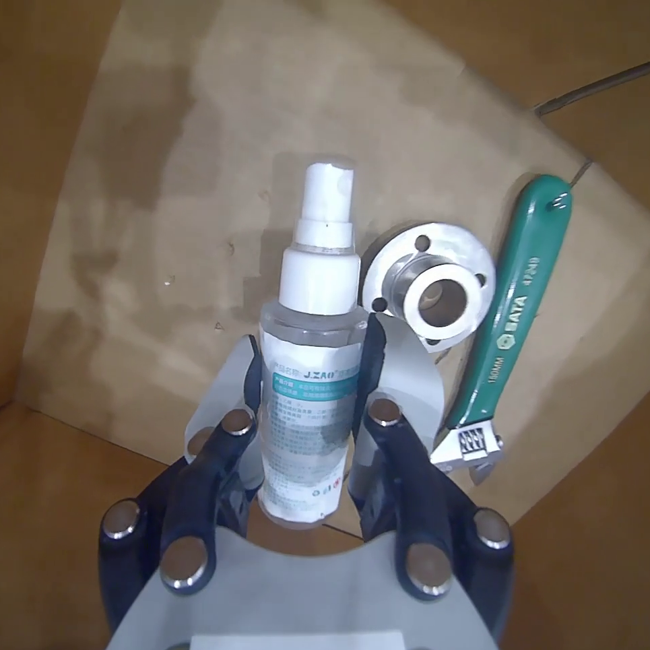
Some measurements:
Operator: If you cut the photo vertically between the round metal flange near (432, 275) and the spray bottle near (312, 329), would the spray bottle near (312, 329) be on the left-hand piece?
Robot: yes
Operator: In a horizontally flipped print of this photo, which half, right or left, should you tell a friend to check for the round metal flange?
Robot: left
